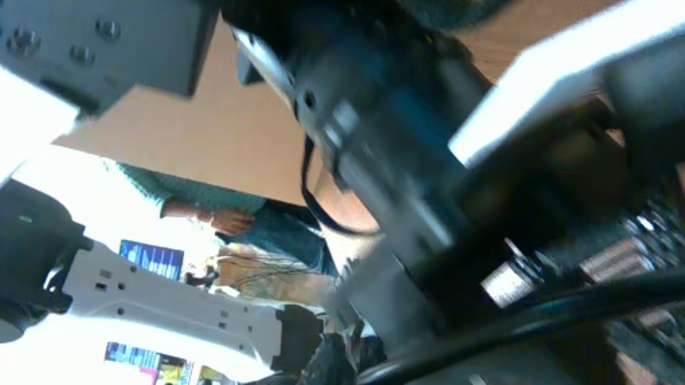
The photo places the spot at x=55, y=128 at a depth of 7 inches.
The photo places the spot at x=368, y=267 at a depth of 5 inches.
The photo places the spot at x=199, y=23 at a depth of 5 inches.
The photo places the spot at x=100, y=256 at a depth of 13 inches.
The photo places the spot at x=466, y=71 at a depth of 5 inches.
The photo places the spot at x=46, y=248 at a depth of 12 inches.
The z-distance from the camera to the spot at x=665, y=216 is 4 inches.
